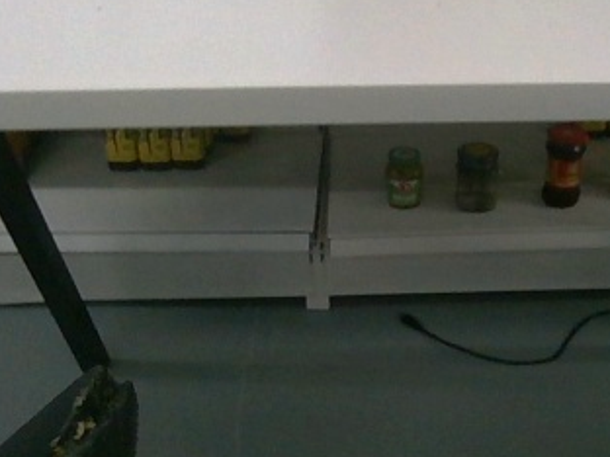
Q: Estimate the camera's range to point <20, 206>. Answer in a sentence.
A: Its depth is about 0.97 meters.
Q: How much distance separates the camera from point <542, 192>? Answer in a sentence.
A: The depth is 1.38 meters.
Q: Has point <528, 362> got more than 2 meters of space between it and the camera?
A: no
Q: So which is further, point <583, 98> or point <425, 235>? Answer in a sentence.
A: Point <425, 235> is deeper.
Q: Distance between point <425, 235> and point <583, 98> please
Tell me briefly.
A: Around 0.93 meters, point to point.
